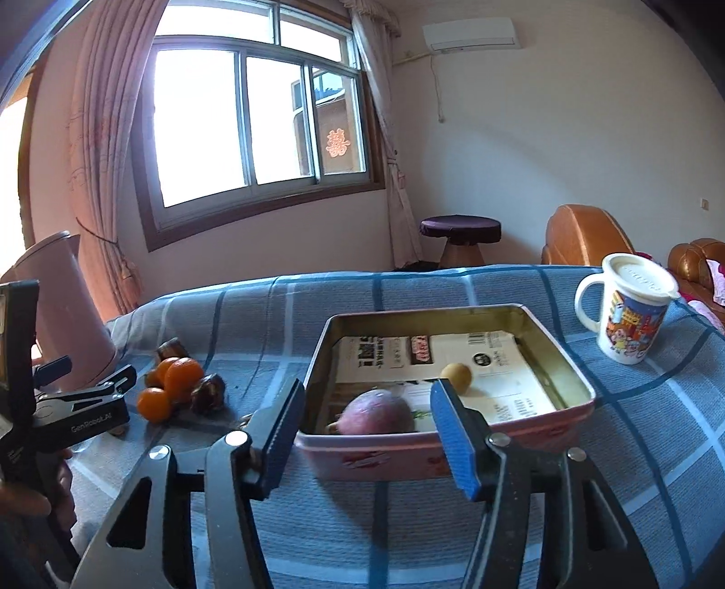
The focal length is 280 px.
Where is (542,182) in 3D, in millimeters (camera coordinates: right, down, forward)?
(1423, -1038, 1728)

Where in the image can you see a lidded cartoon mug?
(628, 312)

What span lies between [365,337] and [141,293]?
947mm

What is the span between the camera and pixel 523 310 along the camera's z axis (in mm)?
250

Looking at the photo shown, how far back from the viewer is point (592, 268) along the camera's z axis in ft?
0.97

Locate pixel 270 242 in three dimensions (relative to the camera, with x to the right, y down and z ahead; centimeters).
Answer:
(-49.9, -36.4, 137.4)

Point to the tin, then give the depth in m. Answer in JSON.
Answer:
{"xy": [562, 362], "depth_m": 0.181}

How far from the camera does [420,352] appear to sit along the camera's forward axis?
0.904ft

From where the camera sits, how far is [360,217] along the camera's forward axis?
198.4cm

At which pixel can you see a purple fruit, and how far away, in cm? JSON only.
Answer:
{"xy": [378, 413], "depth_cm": 15.9}

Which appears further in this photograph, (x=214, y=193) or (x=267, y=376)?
(x=214, y=193)

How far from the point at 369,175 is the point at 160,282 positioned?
67.98 inches

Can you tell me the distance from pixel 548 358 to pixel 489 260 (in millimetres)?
2334

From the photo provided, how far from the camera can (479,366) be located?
24.8cm

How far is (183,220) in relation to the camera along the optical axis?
3.214 feet

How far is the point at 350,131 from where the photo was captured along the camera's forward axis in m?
1.86

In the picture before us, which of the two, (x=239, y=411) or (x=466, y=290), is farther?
(x=466, y=290)

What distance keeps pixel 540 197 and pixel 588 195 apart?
43.7 cm

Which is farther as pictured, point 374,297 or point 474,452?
point 374,297

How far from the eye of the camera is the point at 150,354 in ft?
1.02
